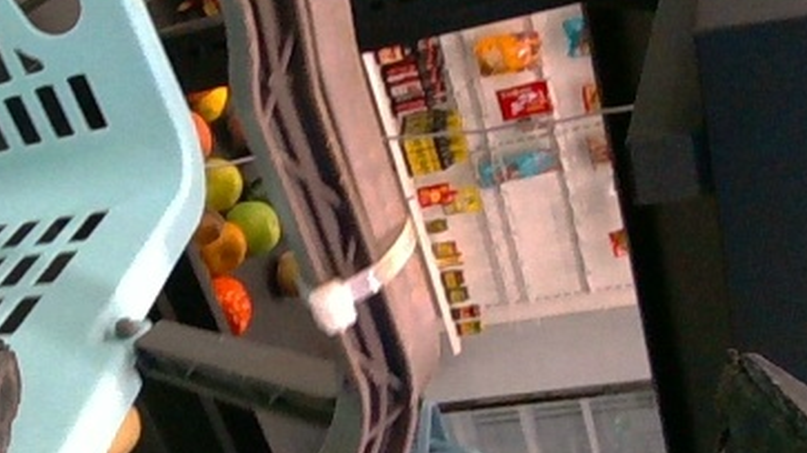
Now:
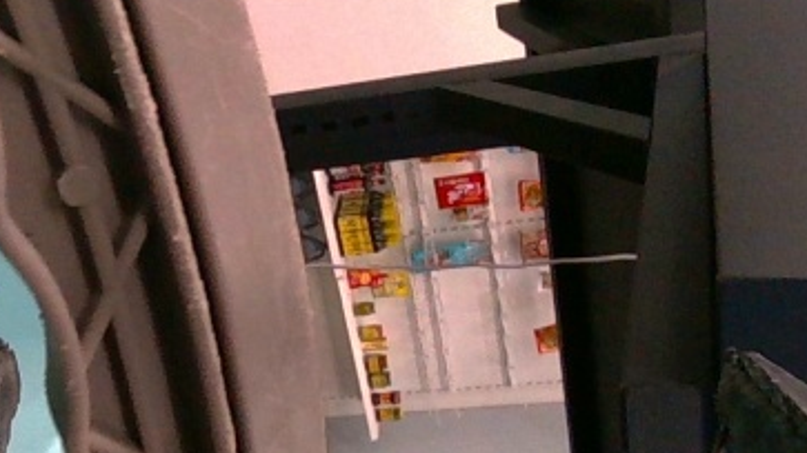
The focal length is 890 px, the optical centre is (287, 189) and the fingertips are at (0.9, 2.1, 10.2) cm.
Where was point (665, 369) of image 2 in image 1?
[665, 124]
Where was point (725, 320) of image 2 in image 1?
[705, 68]
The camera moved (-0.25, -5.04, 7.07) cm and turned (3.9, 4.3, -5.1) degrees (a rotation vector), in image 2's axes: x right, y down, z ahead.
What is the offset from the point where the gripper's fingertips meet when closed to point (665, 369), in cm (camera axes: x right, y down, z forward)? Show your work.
In image 1: (665, 124)
Lens distortion: small
With the camera's turn undone = (665, 124) rotated by (-3.9, -4.3, 5.1) degrees = (590, 216)
Disparity in y = 216 - 369 = -153 px
Pixels from centre = 216 - 189 = 27 px
Depth = (focal length * move down - pixels from centre * move ahead) / disparity = (890 * (-5.04) - 27 * 7.07) / (-153) = (-4485.6 - 190.89) / (-153) = -4676.49 / (-153) = 30.6 cm
Right of the camera ~ 13.1 cm
Down from the camera ~ 6.3 cm
Offset = (right, down, depth) - fingertips = (13.1, 6.3, 30.6) - (0.9, 2.1, 10.2) = (12.2, 4.2, 20.4) cm
Would closing now pinch that exact spot? no
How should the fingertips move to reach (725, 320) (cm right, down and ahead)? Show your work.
In image 1: (705, 68)
Lens distortion: small
With the camera's turn undone = (705, 68) rotated by (-3.9, -4.3, 5.1) degrees = (630, 165)
Disparity in y = 165 - 320 = -155 px
Pixels from centre = 165 - 189 = -24 px
Depth = (focal length * move down - pixels from centre * move ahead) / disparity = (890 * (-5.04) - (-24) * 7.07) / (-155) = (-4485.6 - (-169.68)) / (-155) = -4315.92 / (-155) = 27.8 cm
Right of the camera ~ 13.9 cm
Down from the camera ~ 4.2 cm
Offset = (right, down, depth) - fingertips = (13.9, 4.2, 27.8) - (0.9, 2.1, 10.2) = (13.0, 2.1, 17.6) cm
Would closing now pinch that exact spot? no
